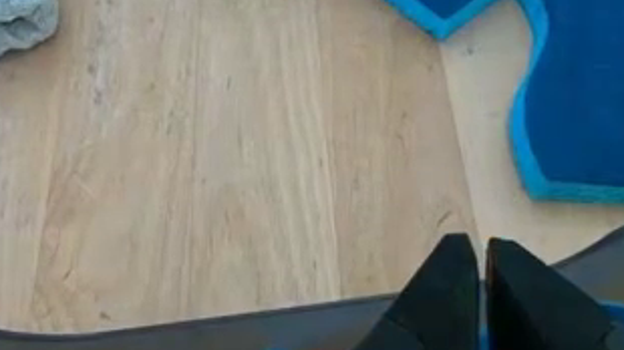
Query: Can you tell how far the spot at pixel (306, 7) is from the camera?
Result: It's roughly 10.6 in from the lens.
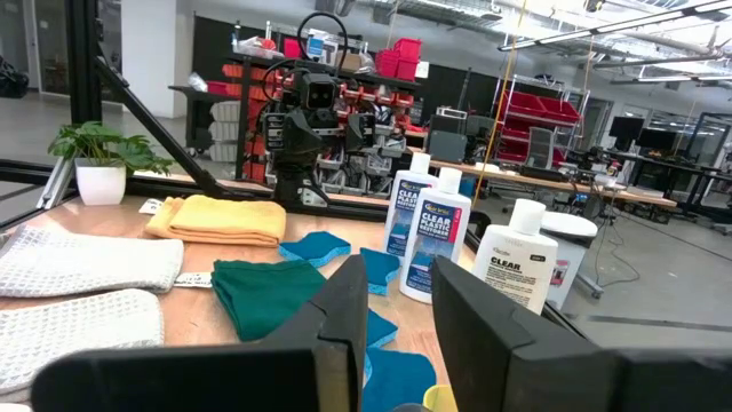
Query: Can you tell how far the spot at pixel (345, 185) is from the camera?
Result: It's roughly 97.9 in from the lens.
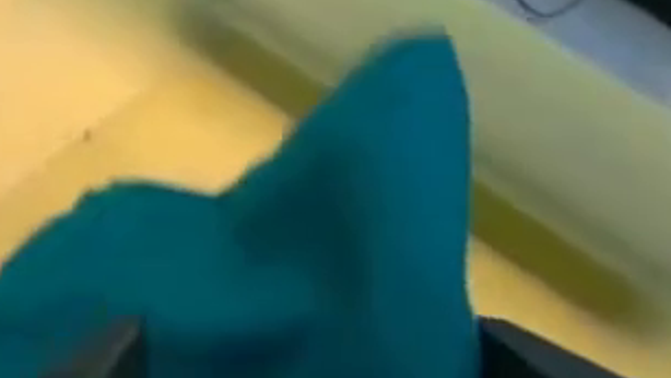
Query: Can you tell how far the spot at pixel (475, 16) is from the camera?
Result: It's roughly 7.6 in from the lens.
